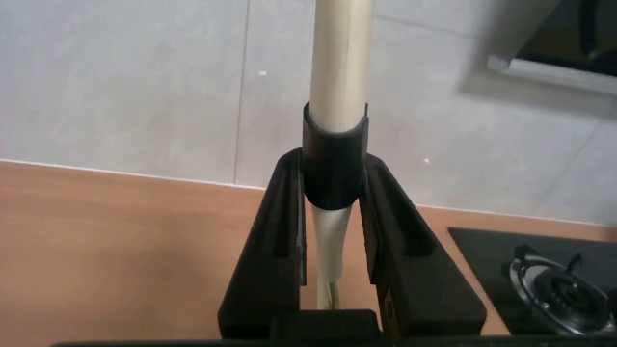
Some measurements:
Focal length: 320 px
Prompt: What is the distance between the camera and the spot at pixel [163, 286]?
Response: 473 millimeters

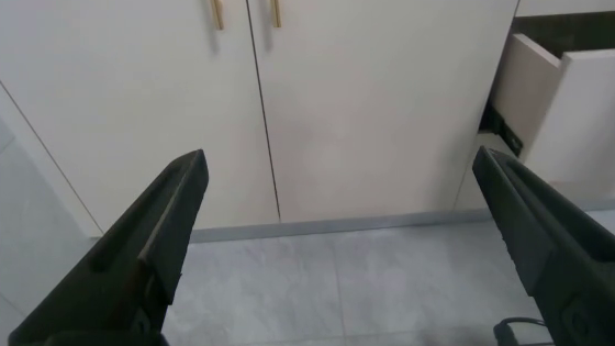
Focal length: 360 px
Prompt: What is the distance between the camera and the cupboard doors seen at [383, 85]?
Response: 635 millimeters

